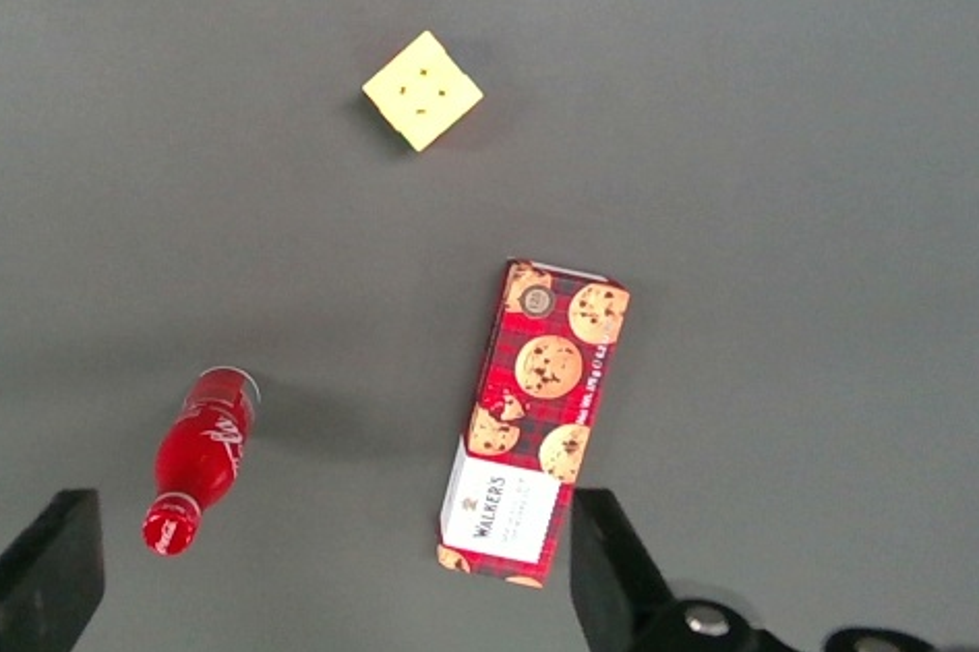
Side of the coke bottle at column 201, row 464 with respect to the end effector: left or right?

left

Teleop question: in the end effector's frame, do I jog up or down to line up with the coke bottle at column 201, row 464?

down

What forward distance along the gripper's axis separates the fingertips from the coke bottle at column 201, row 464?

12.5 inches

